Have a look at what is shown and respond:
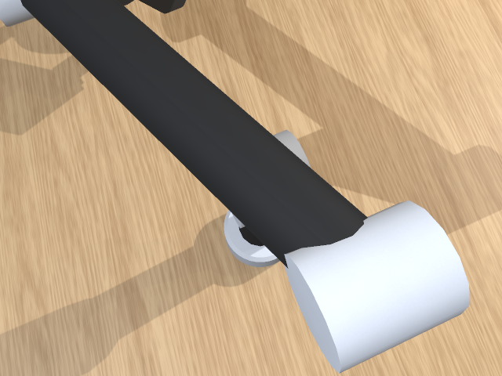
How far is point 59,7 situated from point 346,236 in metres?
0.215

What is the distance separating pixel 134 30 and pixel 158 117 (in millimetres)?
58

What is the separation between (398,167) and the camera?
581 mm

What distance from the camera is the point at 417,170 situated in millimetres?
580

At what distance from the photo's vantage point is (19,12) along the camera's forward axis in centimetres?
33.4

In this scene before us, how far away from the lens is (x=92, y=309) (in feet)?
1.731

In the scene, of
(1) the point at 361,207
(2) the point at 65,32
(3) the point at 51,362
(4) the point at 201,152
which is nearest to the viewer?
(4) the point at 201,152

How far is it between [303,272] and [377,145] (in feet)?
1.339

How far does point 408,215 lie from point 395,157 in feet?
1.245

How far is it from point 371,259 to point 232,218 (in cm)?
32.2

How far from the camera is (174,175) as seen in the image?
0.577 meters

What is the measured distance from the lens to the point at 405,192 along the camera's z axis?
57.1cm

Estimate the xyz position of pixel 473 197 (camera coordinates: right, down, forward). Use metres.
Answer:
(0.249, 0.010, 0.569)

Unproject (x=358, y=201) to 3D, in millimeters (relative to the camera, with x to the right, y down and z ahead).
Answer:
(120, 15, 567)

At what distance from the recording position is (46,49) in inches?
24.91

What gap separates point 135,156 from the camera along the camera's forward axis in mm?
585

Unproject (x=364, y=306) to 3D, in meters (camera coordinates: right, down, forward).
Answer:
(0.045, 0.047, 0.203)

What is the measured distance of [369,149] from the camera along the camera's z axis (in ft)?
1.930

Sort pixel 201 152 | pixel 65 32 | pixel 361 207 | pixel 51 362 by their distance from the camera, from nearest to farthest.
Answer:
pixel 201 152, pixel 65 32, pixel 51 362, pixel 361 207

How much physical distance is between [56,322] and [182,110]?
1.179 ft

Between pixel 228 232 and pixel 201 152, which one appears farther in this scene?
pixel 228 232

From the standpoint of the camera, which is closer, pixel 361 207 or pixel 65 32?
pixel 65 32
